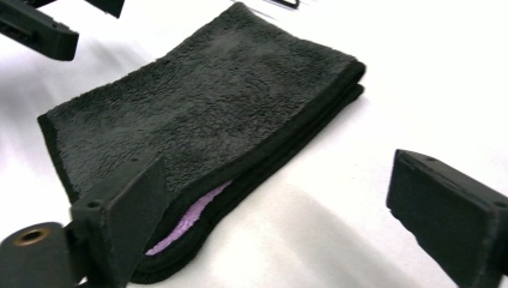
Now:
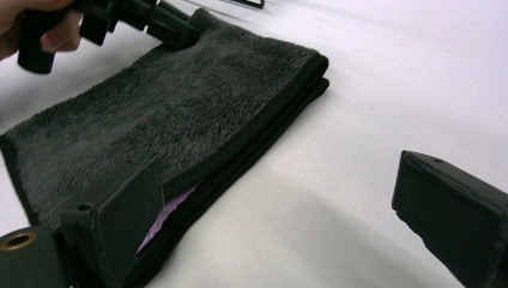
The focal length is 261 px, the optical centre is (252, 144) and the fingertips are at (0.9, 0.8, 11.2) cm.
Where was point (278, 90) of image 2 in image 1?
[316, 94]
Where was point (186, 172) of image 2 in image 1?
[224, 166]
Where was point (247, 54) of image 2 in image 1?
[283, 55]
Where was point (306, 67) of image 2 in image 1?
[344, 73]
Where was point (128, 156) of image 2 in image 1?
[168, 146]
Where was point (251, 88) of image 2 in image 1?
[287, 89]
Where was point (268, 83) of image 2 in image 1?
[306, 85]
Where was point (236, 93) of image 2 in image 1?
[274, 92]
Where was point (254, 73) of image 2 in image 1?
[291, 75]
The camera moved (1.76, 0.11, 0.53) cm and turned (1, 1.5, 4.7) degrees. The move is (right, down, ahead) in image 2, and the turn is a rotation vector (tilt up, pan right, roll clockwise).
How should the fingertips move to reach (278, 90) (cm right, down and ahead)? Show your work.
Same point in image 1: (316, 94)
Lens distortion: small
Corrected for the turn = (316, 94) rotated by (-1, -1.5, -4.7) degrees = (305, 94)
Disparity in x = 305 − 278 = 27 px
Pixels from centre = 305 − 252 = 53 px
Depth = (focal length × move right − pixels from centre × move ahead) / disparity = (261 × 1.76 − 53 × 0.53) / 27 = (459.36 − 28.09) / 27 = 431.27 / 27 = 16.0 cm
Right of the camera = (x − centre x) × depth / focal length = (278 − 252) × 16.0 / 261 = 1.6 cm
Down from the camera = (y − centre y) × depth / focal length = (90 − 144) × 16.0 / 261 = -3.3 cm
From the fingertips = (right, down, depth) − fingertips = (1.6, -3.3, 16.0) − (0.9, 0.8, 11.2) = (0.7, -4.1, 4.8) cm
Between the fingers? no
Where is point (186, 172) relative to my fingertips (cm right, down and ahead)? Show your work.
Same point in image 1: (224, 166)
Lens distortion: small
Corrected for the turn = (224, 166) rotated by (-1, -1.5, -4.7) degrees = (219, 173)
Disparity in x = 219 − 186 = 33 px
Pixels from centre = 219 − 252 = -33 px
Depth = (focal length × move right − pixels from centre × move ahead) / disparity = (261 × 1.76 − (-33) × 0.53) / 33 = (459.36 − (-17.49)) / 33 = 476.85 / 33 = 14.5 cm
Right of the camera = (x − centre x) × depth / focal length = (186 − 252) × 14.5 / 261 = -3.7 cm
Down from the camera = (y − centre y) × depth / focal length = (172 − 144) × 14.5 / 261 = 1.6 cm
From the fingertips = (right, down, depth) − fingertips = (-3.7, 1.6, 14.5) − (0.9, 0.8, 11.2) = (-4.6, 0.8, 3.3) cm
Between the fingers? no
